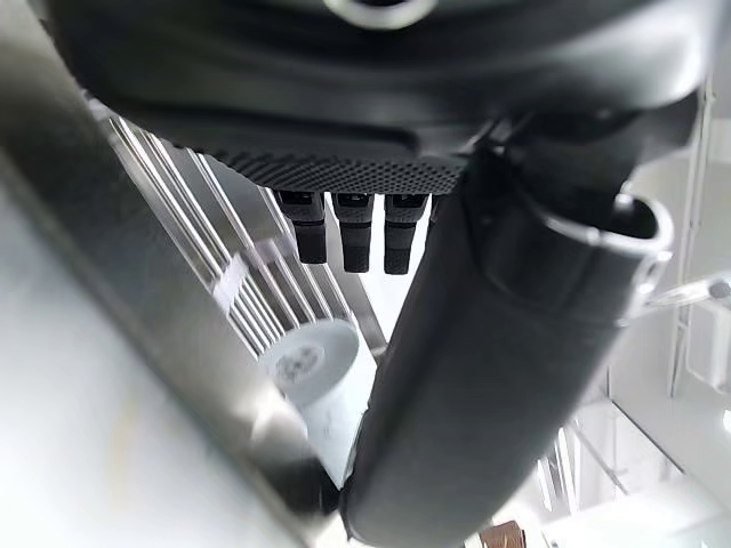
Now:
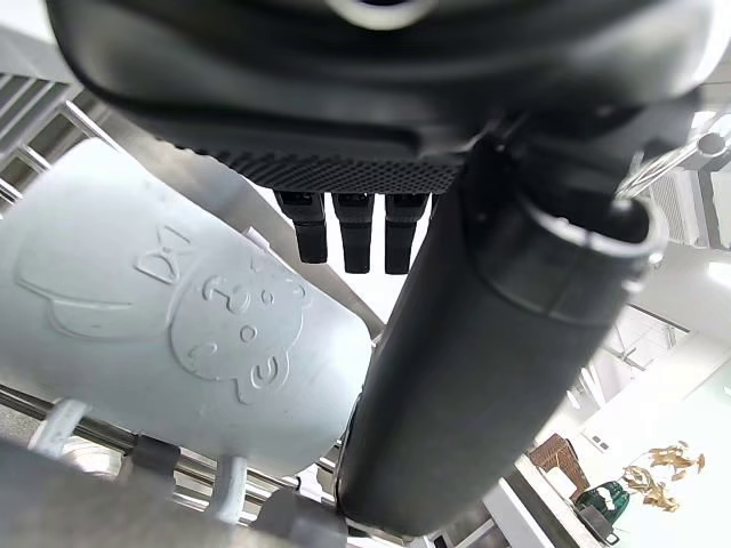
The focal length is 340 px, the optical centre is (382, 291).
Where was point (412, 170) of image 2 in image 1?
on the gripper
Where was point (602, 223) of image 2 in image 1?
on the gripper
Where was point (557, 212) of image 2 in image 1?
on the gripper
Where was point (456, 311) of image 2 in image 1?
on the gripper
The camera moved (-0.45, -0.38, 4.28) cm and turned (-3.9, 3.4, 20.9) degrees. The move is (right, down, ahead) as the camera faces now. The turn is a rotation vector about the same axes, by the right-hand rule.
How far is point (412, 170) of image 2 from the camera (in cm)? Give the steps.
Match in image 1: it moves with the camera, so can't triangulate
Depth by eye ≈ 7.1 cm
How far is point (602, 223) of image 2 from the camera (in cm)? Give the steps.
Match in image 1: it moves with the camera, so can't triangulate
Depth by eye ≈ 4.5 cm
